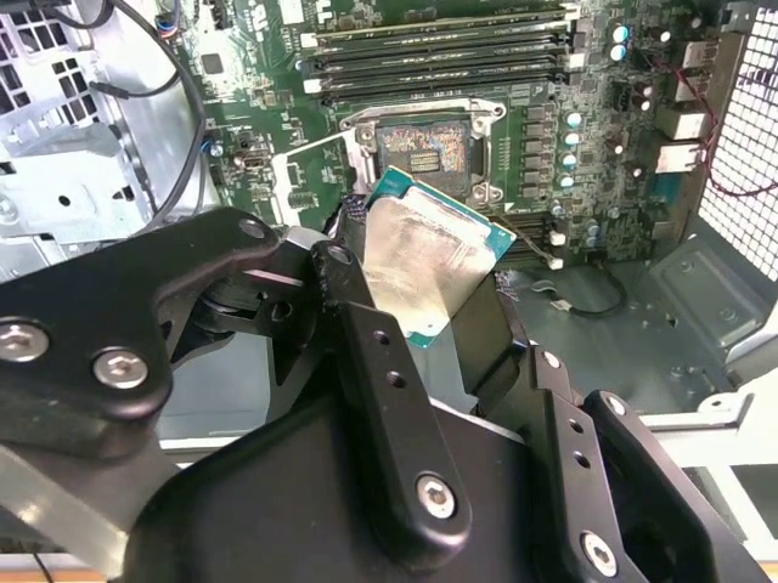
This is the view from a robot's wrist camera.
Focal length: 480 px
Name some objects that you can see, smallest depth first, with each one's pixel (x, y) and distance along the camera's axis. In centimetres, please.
1. red wire: [709, 143], 27.1 cm
2. green motherboard: [546, 118], 29.6 cm
3. black cable: [112, 90], 29.6 cm
4. black cable: [623, 298], 32.1 cm

